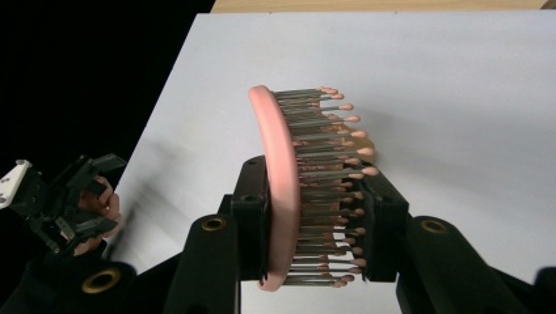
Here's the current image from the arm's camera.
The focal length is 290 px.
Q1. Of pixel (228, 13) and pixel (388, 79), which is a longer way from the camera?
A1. Pixel (228, 13)

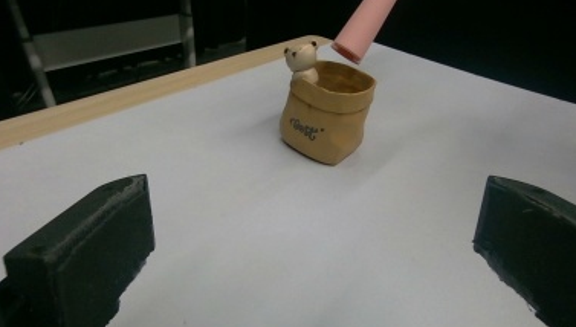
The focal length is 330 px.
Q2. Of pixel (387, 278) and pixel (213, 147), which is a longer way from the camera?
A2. Pixel (213, 147)

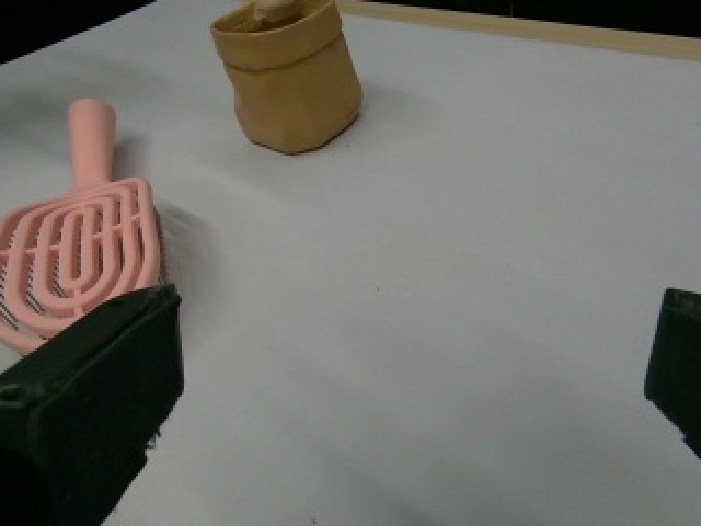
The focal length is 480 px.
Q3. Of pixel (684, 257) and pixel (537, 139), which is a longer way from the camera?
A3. Pixel (537, 139)

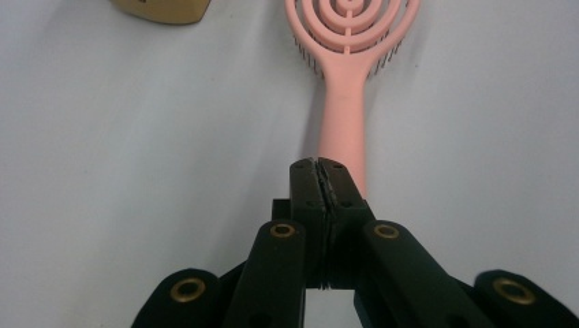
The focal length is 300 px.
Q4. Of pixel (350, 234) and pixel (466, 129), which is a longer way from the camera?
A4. Pixel (466, 129)

